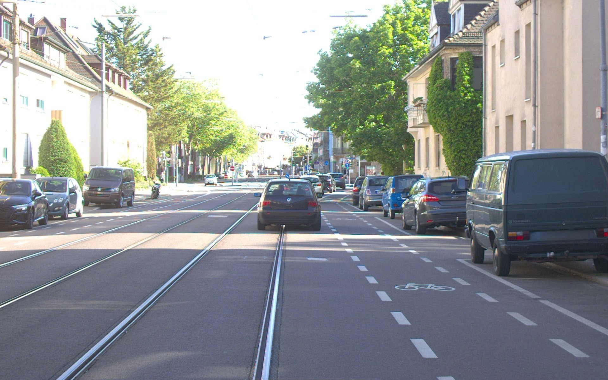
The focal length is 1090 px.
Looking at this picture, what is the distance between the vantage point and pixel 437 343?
10083mm

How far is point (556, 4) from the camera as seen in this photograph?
2947cm

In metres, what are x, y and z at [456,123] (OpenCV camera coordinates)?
(6.43, -2.60, 45.28)

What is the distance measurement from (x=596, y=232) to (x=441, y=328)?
5436mm

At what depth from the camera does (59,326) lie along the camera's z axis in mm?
10792

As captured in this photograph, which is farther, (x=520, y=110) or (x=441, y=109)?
(x=441, y=109)

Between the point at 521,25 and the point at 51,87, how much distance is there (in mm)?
32531

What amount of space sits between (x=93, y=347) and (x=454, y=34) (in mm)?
47677

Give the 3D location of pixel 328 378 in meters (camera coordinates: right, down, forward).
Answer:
(0.20, 1.47, 8.32)

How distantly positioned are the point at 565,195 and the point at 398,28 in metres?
48.3

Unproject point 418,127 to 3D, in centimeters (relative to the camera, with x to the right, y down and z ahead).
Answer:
(604, -303, 5620)

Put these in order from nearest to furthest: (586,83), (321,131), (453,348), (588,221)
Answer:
(453,348) → (588,221) → (586,83) → (321,131)

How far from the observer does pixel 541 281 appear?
54.4 ft

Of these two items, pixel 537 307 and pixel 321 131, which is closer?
pixel 537 307

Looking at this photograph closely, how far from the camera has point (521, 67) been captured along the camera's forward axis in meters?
33.4

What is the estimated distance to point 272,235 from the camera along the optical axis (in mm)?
26952

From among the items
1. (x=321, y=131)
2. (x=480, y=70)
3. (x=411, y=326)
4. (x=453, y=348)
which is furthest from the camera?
(x=321, y=131)

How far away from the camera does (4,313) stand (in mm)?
12150

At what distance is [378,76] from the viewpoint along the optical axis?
2478 inches

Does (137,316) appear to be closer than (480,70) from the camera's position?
Yes

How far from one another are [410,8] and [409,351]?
58.5m

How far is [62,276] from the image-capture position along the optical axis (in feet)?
53.3

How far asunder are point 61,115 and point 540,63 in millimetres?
35752
